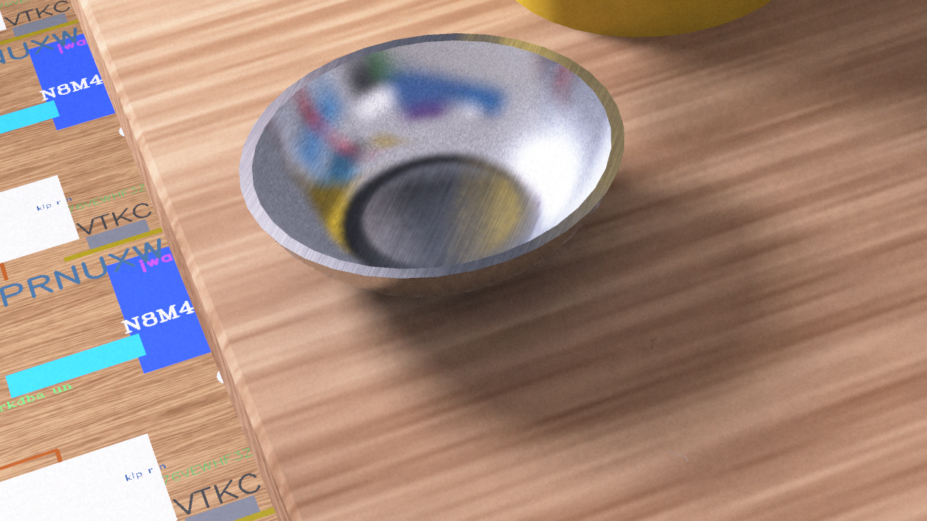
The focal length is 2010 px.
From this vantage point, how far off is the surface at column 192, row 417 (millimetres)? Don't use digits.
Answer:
one thousand four hundred sixty-four millimetres
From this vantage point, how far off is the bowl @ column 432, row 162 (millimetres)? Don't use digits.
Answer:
four hundred eighty-nine millimetres
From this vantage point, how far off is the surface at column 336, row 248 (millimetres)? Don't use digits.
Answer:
four hundred sixty-six millimetres
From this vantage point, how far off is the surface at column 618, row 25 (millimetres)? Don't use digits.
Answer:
five hundred twenty-four millimetres
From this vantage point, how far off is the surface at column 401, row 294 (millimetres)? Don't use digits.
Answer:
four hundred forty-two millimetres
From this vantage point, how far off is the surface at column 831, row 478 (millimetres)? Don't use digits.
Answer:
four hundred six millimetres
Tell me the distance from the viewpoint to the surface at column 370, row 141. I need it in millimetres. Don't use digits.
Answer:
four hundred ninety-one millimetres
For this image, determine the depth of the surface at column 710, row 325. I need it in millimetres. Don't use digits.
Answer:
four hundred forty-three millimetres
